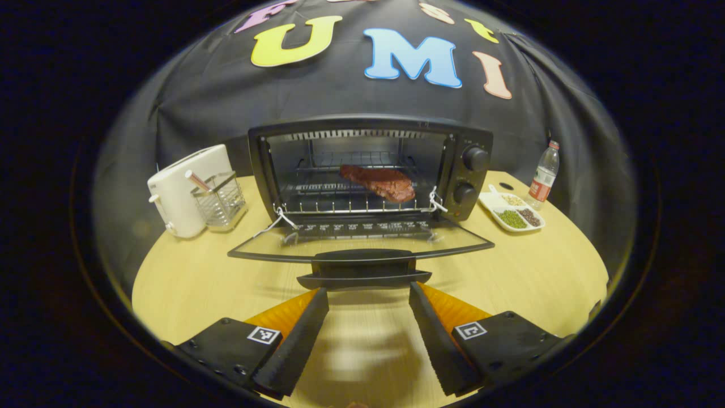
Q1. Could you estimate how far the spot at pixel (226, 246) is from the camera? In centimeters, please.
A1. 27.8 cm

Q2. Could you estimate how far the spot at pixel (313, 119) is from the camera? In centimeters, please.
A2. 19.3 cm

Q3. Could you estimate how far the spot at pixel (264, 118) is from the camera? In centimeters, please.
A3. 47.0 cm

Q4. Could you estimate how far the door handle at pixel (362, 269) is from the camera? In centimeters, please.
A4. 15.0 cm

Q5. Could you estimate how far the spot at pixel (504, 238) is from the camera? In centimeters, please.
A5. 28.8 cm

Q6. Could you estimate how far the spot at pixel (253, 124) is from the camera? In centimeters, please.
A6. 47.3 cm

